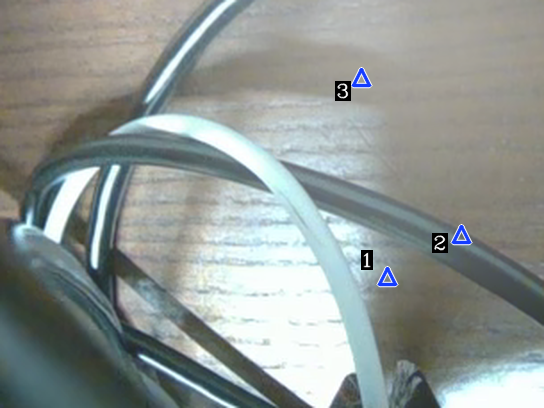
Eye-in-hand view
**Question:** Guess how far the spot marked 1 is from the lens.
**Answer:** ~9.3 centimeters.

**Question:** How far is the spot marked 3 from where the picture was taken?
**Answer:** ~8.4 centimeters.

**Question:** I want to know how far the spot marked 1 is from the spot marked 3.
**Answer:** ~3.2 centimeters.

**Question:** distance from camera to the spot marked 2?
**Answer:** ~8.1 centimeters.

